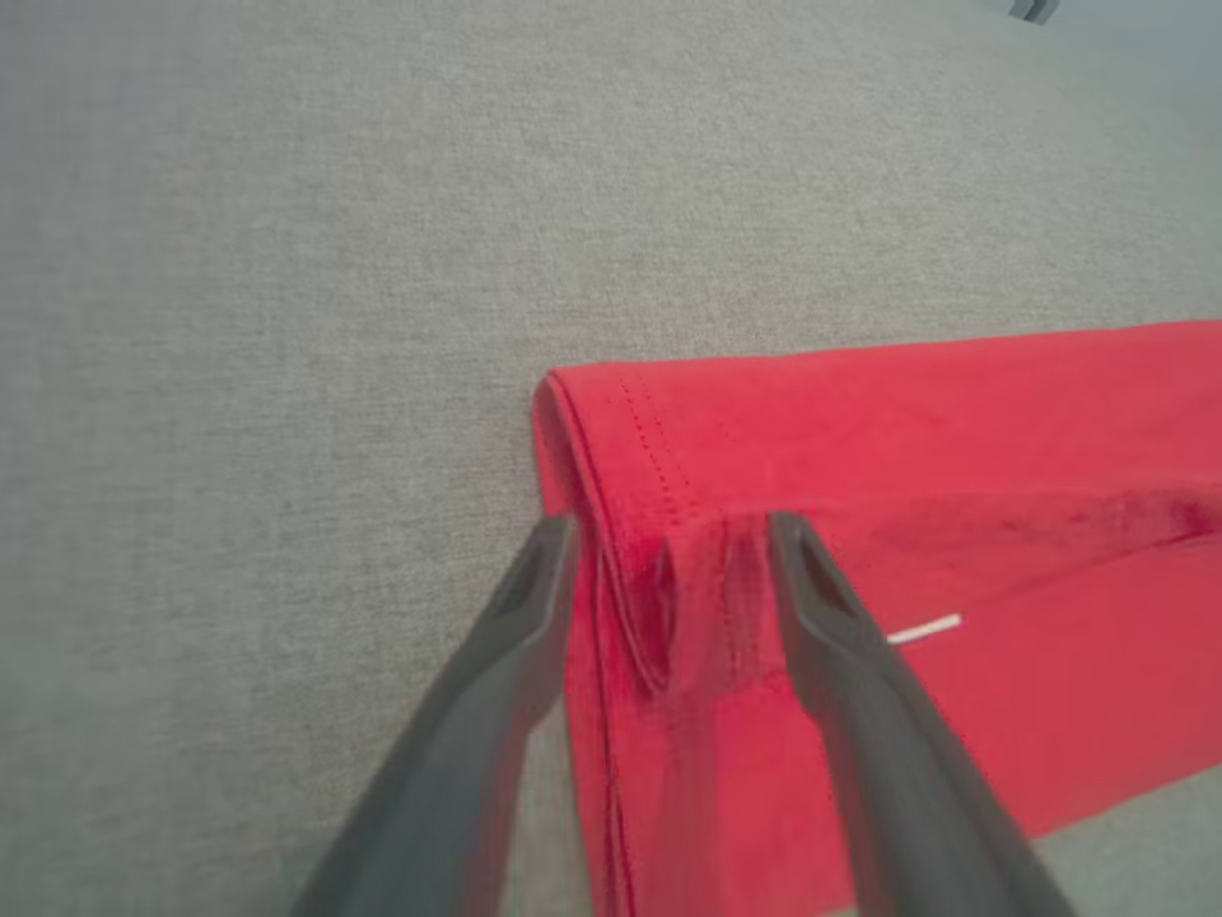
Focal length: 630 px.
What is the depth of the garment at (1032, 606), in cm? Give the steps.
Actual size ≈ 13.9 cm
Opposite edges: (1002, 339), (1058, 826)
Apparent size = √((1058 − 1002)² + (826 − 339)²) = 490 px
Distance from the camera = focal length × actual size / apparent size = 630 × 13.9 / 490 = 17.9 cm
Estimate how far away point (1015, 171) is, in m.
0.269
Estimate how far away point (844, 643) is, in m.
0.080
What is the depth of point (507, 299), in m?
0.166
